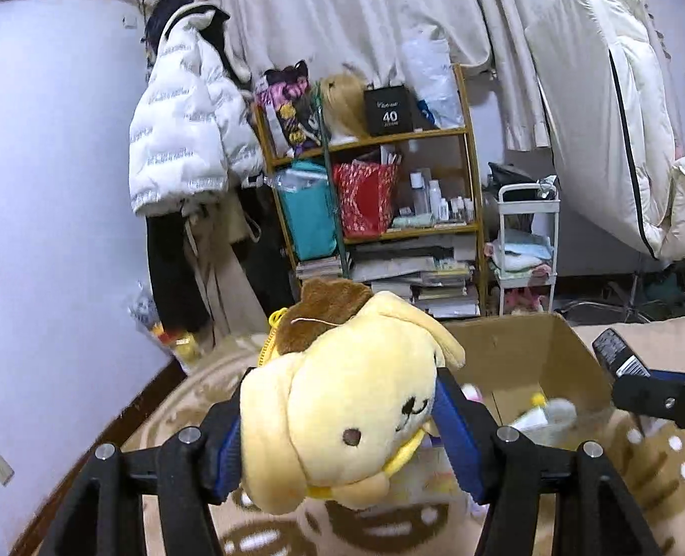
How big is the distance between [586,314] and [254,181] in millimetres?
1357

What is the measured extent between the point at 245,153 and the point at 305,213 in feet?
0.938

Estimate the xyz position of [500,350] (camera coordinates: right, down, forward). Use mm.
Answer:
(177, 80, 308)

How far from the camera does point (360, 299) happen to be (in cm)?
12.7

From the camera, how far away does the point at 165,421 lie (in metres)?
0.402

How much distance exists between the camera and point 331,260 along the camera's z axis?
42.46 inches

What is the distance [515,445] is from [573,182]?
102.5 cm

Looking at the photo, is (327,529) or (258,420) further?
(327,529)

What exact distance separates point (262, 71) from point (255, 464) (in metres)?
1.347

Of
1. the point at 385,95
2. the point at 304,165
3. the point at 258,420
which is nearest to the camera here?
the point at 258,420

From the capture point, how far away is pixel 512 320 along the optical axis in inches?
11.58

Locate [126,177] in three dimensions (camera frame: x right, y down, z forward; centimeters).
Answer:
(-88.0, -42.2, 99.3)

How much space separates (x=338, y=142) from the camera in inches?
39.36

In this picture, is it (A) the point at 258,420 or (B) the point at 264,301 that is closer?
(A) the point at 258,420

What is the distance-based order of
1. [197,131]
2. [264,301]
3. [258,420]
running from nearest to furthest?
[258,420] → [197,131] → [264,301]

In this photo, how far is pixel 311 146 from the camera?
99.6 cm

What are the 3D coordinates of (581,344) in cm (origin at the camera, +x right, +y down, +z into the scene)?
(23.3, 6.2, 23.2)

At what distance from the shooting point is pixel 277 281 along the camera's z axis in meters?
1.232

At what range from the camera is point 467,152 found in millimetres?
941

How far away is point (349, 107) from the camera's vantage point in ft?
3.052

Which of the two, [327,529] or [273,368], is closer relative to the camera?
[273,368]

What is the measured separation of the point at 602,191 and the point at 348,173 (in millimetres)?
779

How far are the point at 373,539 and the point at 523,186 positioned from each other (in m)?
0.863
